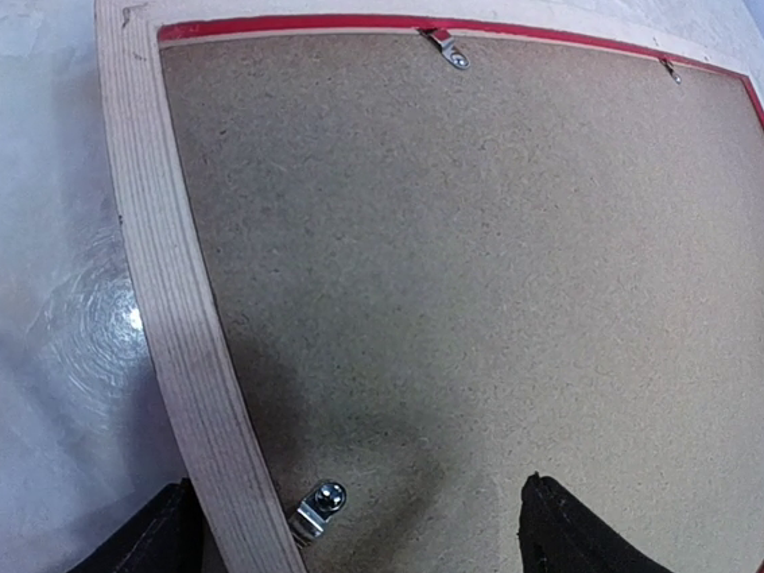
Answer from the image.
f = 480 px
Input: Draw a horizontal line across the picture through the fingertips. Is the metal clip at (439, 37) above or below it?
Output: above
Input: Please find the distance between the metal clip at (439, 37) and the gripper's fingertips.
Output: approximately 13.4cm
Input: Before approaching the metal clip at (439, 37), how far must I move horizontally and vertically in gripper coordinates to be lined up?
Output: 2.6cm to the right, 9.4cm up
